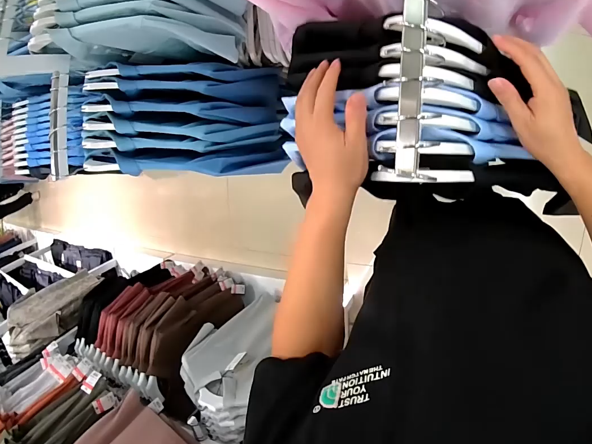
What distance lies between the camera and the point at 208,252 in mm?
2003

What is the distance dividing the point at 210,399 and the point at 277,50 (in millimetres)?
1018

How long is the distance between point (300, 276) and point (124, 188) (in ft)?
7.662

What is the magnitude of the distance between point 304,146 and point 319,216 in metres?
0.085

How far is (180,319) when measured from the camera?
1.326 m

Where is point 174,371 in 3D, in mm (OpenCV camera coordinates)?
(-504, 552, 1213)

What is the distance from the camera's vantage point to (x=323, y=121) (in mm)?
377

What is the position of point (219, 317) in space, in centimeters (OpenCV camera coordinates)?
(-35.3, 40.7, 147.6)

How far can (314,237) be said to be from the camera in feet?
1.343

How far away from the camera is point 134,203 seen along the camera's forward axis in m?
2.296

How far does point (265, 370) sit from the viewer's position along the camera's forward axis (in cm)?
42.4

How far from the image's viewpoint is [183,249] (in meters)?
2.100

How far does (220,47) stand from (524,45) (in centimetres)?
51.6

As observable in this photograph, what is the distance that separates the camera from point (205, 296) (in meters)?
1.556

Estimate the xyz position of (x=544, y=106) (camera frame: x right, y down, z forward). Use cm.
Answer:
(24.4, -12.8, 27.5)

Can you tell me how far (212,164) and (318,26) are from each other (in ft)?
1.068

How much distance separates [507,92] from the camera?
29.5 centimetres

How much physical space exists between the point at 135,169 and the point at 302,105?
39.2 centimetres
